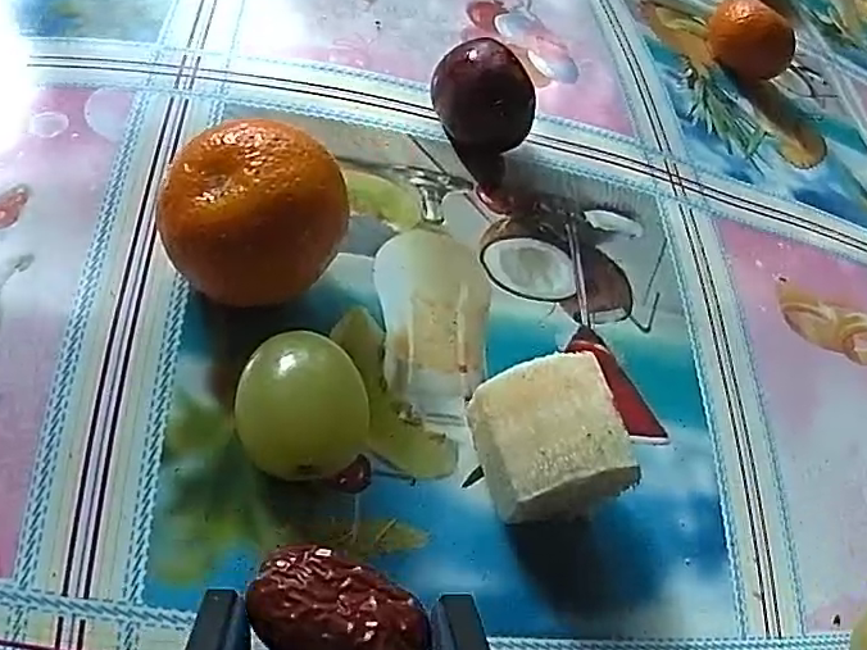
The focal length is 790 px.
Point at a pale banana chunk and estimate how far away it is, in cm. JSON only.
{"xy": [552, 441], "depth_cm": 13.5}
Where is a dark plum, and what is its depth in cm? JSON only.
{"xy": [482, 95], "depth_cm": 18.4}
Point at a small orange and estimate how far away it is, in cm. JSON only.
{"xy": [748, 37], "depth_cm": 25.2}
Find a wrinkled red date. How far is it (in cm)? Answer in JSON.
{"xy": [337, 621], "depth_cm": 11.4}
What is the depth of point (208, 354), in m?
0.154
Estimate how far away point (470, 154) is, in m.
0.200
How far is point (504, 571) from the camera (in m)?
0.146
